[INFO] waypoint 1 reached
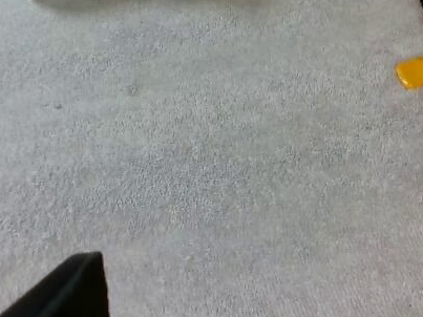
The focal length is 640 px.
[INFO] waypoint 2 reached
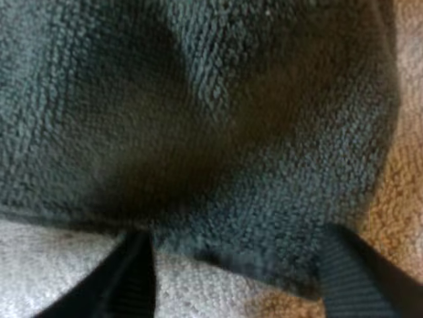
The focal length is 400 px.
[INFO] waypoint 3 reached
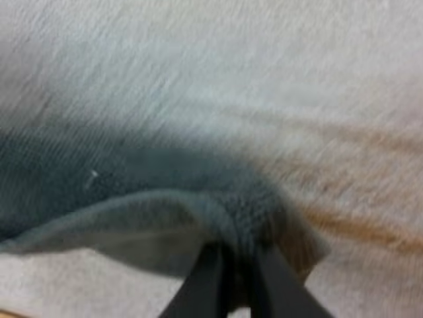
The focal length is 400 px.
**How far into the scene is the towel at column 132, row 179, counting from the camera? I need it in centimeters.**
~31.9 centimetres

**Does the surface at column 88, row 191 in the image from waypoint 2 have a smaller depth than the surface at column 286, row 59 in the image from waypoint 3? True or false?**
true

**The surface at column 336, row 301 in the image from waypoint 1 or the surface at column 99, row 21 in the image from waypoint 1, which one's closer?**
the surface at column 336, row 301 in the image from waypoint 1

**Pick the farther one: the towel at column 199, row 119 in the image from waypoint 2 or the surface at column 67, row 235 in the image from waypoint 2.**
the surface at column 67, row 235 in the image from waypoint 2

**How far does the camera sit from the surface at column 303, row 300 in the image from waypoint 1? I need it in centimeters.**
~36.1 centimetres

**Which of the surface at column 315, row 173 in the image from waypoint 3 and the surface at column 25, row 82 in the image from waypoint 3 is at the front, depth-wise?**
the surface at column 315, row 173 in the image from waypoint 3

